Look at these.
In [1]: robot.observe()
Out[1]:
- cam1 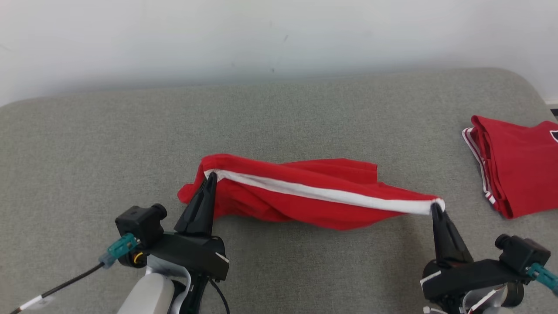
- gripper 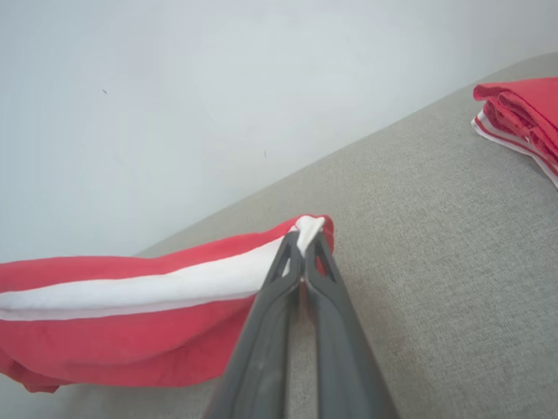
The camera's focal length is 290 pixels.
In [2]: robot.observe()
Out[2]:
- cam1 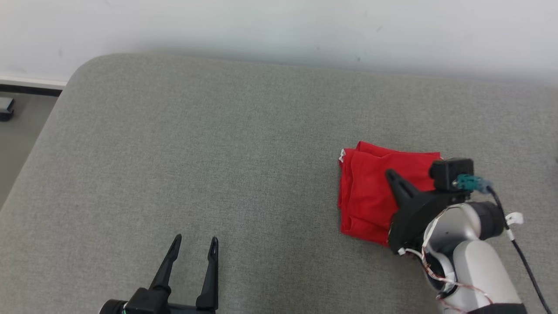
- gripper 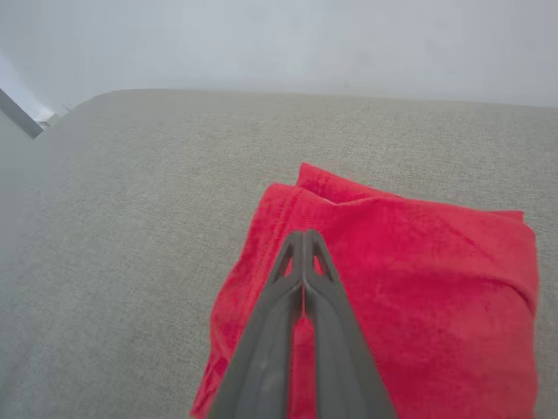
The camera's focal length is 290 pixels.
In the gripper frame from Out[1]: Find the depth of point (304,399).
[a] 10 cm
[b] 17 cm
b
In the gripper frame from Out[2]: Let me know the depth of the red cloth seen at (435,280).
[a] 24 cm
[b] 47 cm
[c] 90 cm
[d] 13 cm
d
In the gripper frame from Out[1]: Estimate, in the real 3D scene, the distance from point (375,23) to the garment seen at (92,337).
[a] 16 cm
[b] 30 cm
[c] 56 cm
c
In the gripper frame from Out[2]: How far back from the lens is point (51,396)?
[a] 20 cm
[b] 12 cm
a
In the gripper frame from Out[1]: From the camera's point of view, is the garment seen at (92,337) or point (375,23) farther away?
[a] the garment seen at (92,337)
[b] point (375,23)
b
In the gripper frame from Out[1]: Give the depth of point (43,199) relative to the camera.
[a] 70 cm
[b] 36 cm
a
